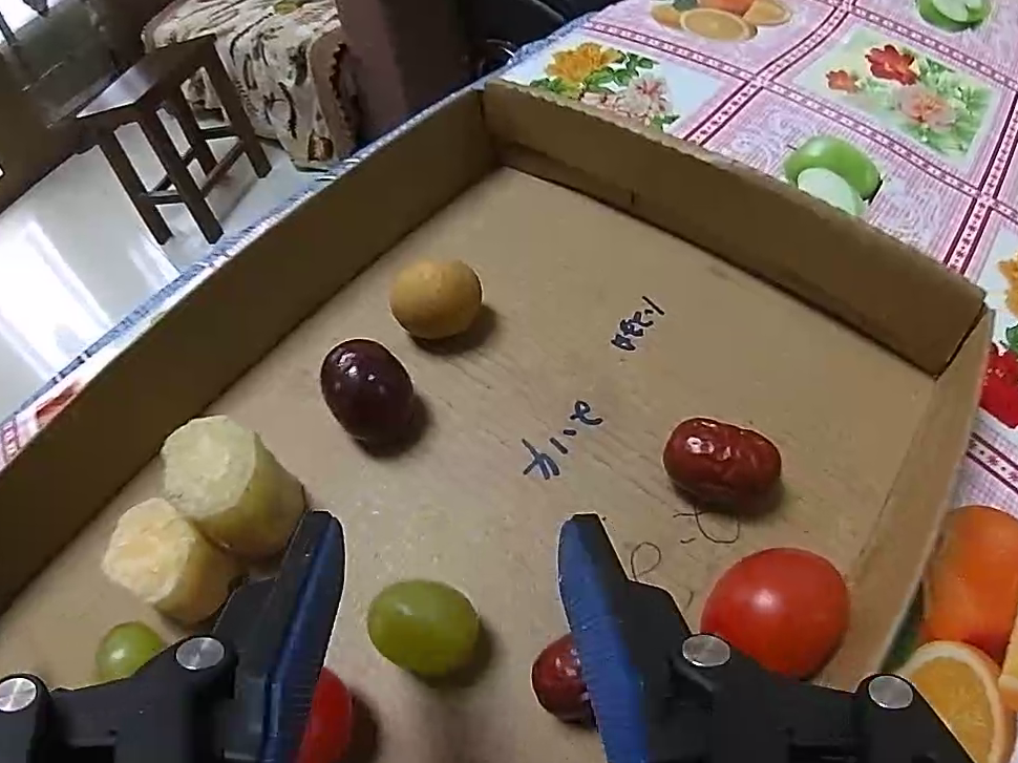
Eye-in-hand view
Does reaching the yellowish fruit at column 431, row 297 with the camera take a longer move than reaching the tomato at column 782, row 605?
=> yes
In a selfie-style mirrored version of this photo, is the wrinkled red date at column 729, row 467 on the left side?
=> yes
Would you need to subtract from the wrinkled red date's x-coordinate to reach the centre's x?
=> yes
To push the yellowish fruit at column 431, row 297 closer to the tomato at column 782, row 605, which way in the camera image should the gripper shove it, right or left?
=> right
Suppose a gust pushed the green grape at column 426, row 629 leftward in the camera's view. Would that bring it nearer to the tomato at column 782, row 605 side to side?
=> no
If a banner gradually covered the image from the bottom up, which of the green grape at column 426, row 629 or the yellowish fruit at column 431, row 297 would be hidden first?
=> the green grape
